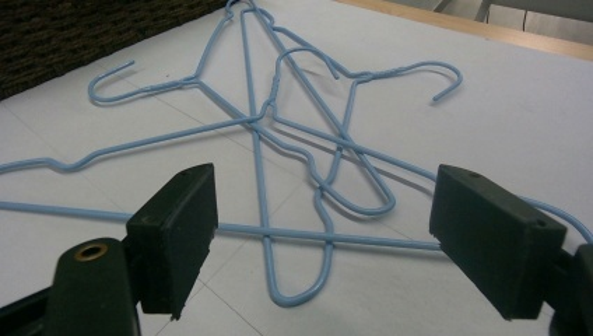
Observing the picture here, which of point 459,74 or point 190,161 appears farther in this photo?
point 459,74

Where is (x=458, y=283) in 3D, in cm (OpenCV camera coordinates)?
(8.7, 6.3, 16.3)

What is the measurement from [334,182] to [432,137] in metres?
0.093

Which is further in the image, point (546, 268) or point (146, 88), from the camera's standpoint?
point (146, 88)

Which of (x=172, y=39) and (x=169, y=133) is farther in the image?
(x=172, y=39)

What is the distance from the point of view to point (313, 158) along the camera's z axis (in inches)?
8.99

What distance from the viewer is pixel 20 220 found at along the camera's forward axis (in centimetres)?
19.7

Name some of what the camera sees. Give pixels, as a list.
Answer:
- long straight hanger wire (315, 235)

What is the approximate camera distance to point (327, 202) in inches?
7.92

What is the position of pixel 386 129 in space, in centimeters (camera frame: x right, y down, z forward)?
(7.4, -3.1, 24.9)

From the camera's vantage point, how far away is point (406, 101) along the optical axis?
273mm

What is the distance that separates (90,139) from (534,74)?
1.358 feet

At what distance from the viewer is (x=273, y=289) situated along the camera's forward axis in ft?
0.533

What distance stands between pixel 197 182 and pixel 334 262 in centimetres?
11.4

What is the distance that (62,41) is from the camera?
0.303 metres

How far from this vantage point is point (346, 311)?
15.5cm

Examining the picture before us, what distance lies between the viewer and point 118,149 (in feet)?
0.777

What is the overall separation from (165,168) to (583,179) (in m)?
0.295
